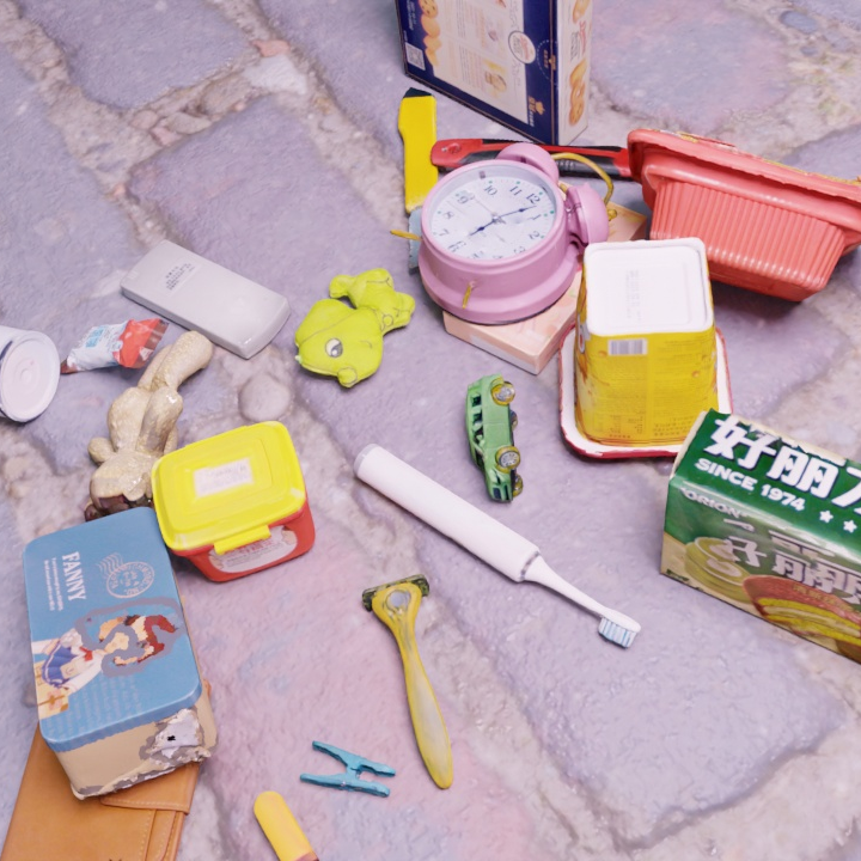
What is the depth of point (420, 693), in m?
0.65
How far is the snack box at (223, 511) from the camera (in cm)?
70.4
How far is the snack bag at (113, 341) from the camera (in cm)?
80.8
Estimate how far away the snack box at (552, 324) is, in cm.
82.3
